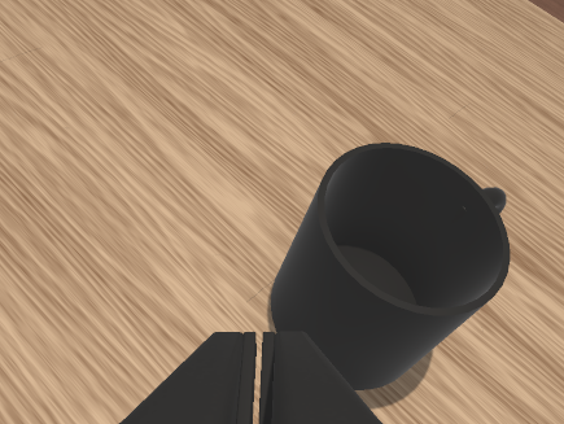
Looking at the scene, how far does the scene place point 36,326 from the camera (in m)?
0.261

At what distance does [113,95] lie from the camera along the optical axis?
0.347 meters

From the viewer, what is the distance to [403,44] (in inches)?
17.51

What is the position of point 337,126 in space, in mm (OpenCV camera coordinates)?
(37, -57, 377)

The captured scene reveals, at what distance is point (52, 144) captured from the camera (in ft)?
1.039

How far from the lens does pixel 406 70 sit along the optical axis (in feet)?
1.401

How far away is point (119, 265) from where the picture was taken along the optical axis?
286mm

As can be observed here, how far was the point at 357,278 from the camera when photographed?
0.693 ft

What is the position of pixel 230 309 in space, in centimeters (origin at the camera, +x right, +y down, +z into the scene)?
(-2.6, 4.8, 28.7)

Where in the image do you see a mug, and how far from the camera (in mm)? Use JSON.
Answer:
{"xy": [398, 249], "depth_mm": 308}

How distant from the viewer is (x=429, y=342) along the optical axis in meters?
0.237
